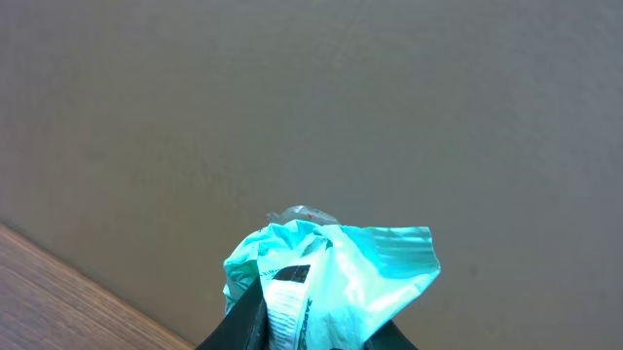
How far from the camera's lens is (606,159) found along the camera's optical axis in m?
0.206

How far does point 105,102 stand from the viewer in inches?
10.54

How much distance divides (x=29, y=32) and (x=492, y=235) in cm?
40.8

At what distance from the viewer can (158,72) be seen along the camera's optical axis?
25.3 centimetres

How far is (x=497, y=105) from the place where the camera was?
0.212 meters

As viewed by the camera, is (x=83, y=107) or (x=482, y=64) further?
(x=83, y=107)

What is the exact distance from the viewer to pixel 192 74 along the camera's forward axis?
248 millimetres

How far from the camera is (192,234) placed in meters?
0.276

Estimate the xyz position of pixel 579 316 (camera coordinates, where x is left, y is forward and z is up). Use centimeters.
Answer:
(-19.7, 22.8, -10.4)

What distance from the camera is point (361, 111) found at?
0.753ft

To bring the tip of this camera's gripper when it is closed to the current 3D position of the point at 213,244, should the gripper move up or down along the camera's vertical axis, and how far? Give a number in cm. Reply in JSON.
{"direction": "down", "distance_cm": 2.7}

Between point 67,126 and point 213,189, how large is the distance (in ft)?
0.483

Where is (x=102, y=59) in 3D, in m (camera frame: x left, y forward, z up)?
(0.171, 0.260, 0.095)

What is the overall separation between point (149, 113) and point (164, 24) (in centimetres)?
7.1

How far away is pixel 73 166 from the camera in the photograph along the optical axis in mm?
286

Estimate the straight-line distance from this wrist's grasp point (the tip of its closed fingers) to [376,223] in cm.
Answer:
15.7

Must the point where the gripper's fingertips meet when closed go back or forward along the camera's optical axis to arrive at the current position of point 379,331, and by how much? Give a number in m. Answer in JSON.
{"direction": "back", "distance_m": 0.033}

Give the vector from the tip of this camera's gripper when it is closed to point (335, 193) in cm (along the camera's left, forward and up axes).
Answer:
(-2.1, 15.0, 1.9)

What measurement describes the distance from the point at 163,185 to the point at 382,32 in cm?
21.4

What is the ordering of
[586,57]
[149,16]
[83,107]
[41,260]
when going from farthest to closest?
[41,260]
[83,107]
[149,16]
[586,57]

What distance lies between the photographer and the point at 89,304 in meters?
0.291

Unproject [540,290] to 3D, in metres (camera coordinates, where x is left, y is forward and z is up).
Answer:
(-0.170, 0.230, -0.086)

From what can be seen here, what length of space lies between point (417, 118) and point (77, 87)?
11.12 inches

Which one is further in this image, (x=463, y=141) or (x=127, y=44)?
(x=127, y=44)

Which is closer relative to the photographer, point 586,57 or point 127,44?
point 586,57

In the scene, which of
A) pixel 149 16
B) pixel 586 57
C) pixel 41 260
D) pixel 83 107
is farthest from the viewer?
pixel 41 260

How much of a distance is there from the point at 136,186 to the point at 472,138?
275 millimetres
